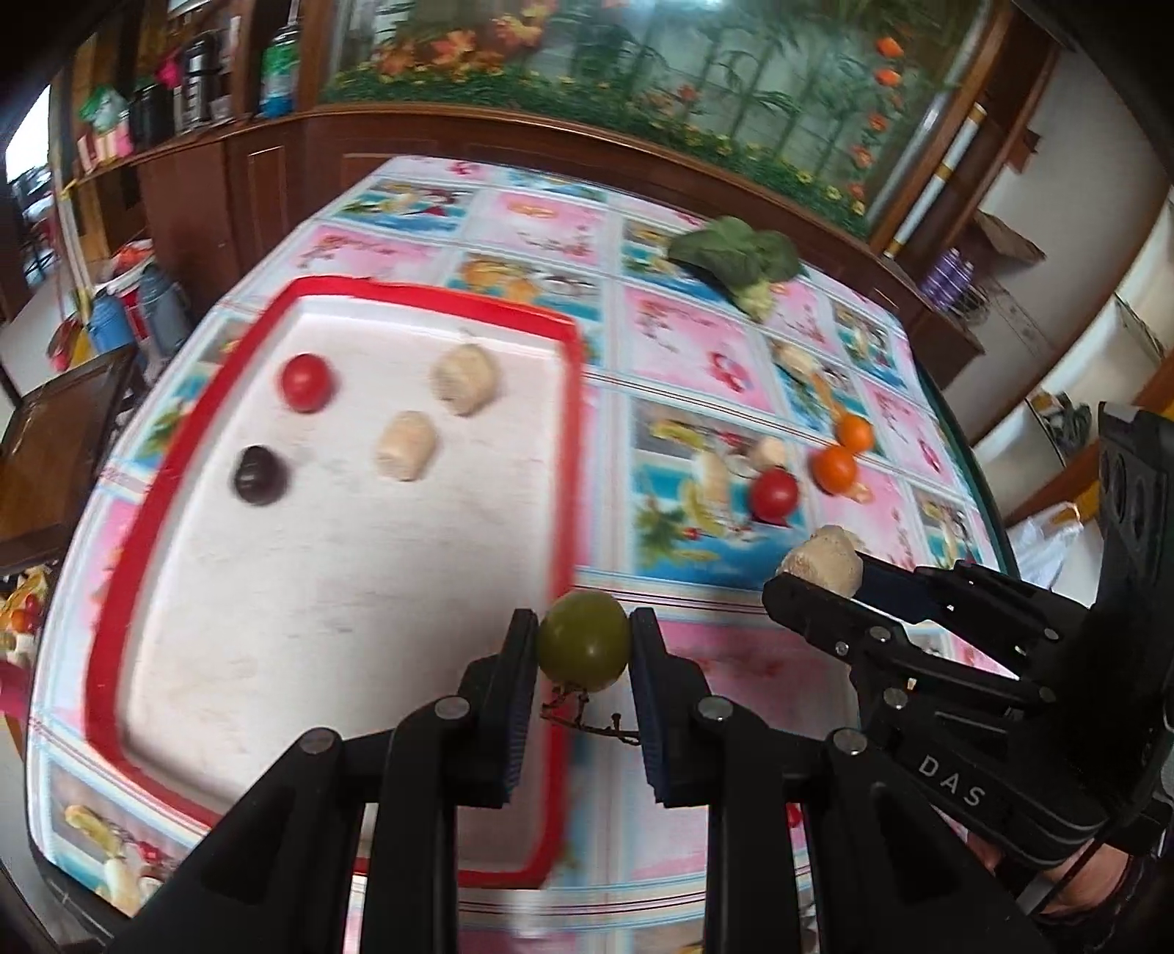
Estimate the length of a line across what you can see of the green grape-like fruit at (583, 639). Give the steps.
Actual size ≈ 2.7 cm
Opposite edges: (583, 589), (583, 693)
Size in pixels = 693 - 589 = 104 px
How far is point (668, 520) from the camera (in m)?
0.24
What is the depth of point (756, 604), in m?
0.23
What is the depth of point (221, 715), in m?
0.12
